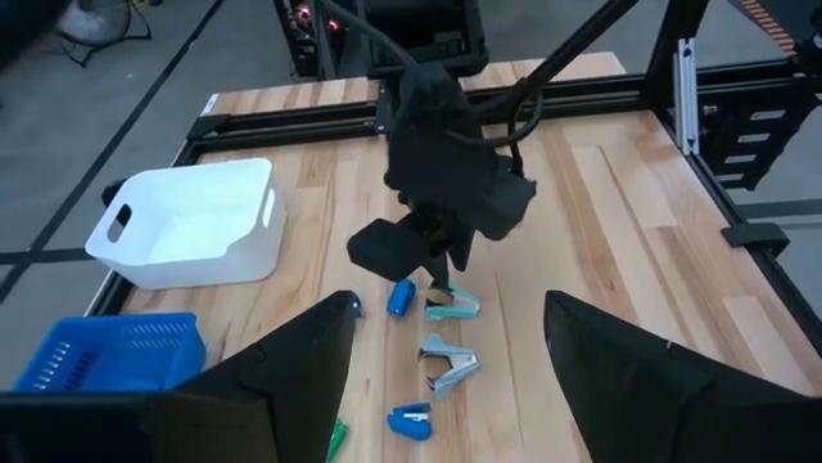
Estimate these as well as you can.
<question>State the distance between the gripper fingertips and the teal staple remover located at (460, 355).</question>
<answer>About 12.0 in.</answer>
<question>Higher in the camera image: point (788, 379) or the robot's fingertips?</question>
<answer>The robot's fingertips.</answer>
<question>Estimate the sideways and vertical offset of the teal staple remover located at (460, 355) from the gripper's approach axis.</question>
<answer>Right 1.3 in / down 7.4 in.</answer>
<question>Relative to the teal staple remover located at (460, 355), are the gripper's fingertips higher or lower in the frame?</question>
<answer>Higher.</answer>
